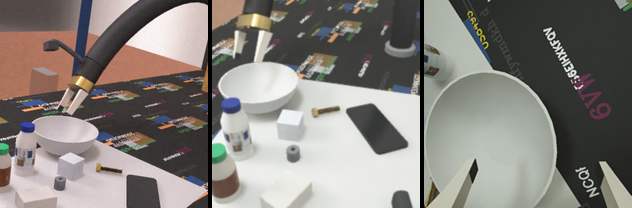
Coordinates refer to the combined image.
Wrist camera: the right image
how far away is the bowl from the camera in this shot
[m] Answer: 0.257
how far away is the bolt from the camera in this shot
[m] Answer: 0.287
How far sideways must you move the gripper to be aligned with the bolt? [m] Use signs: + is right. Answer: -0.172
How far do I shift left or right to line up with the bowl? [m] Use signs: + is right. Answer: -0.059
